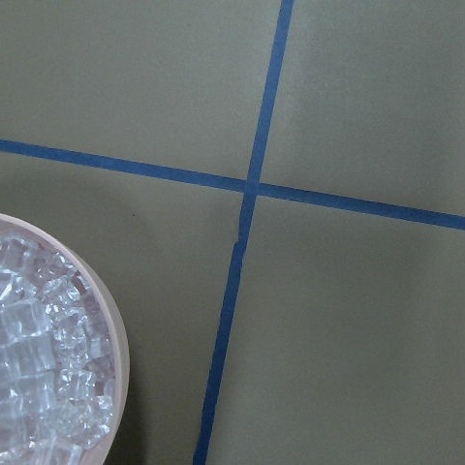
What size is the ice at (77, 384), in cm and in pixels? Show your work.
Real span ≈ 2.4 cm
Edge pixels: (57, 383), (94, 386)
Span in pixels = √((94 − 57)² + (386 − 383)²) = 37 px
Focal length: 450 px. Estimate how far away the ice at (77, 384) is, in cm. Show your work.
Distance from the camera = focal length × real span / span in pixels = 450 × 2.4 / 37 = 29.2 cm
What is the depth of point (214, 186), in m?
0.359
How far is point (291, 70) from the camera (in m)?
0.363
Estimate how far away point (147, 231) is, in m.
0.360
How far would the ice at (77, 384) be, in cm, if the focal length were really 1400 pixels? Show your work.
Distance from the camera = focal length × real span / span in pixels = 1400 × 2.4 / 37 = 90.8 cm
